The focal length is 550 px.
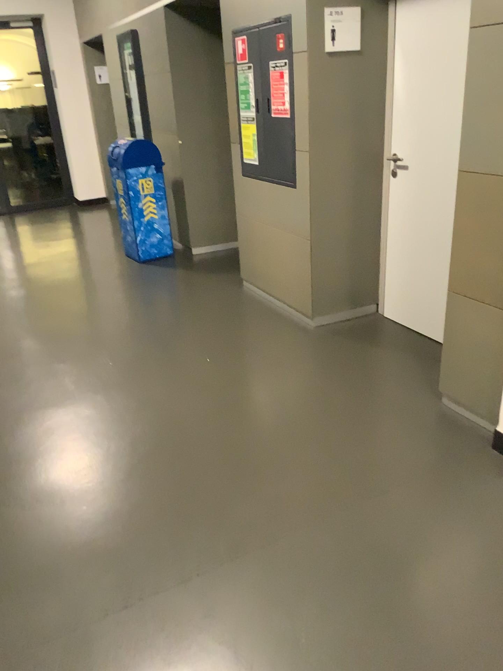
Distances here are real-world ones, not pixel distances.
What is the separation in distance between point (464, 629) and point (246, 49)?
10.6 ft

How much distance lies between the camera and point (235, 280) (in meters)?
4.57

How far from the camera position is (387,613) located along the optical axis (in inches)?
64.3

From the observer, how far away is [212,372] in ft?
10.1

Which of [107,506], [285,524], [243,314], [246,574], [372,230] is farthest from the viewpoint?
[243,314]

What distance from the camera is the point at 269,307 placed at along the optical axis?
3.94 metres

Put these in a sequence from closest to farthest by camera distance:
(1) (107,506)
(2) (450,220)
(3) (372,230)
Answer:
(1) (107,506)
(2) (450,220)
(3) (372,230)

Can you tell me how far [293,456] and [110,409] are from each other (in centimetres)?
101

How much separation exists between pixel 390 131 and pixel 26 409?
8.37ft

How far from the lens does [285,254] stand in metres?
3.64

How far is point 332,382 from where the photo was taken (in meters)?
2.89

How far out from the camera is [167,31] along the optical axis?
4.67m

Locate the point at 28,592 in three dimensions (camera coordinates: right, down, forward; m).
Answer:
(-0.71, 0.85, 1.79)

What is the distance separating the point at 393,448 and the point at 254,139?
7.31 ft

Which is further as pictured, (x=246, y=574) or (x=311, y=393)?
(x=311, y=393)

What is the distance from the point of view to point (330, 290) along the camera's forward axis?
3.52 m

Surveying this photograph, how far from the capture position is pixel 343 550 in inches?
73.1

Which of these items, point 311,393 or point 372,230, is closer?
point 311,393

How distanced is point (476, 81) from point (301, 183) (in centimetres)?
134

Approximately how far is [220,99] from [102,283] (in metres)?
1.96

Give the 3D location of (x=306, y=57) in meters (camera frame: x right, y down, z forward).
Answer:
(0.30, -1.44, 2.96)

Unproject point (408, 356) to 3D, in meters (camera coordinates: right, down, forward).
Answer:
(0.89, 0.16, 3.11)

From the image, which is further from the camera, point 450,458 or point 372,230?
point 372,230
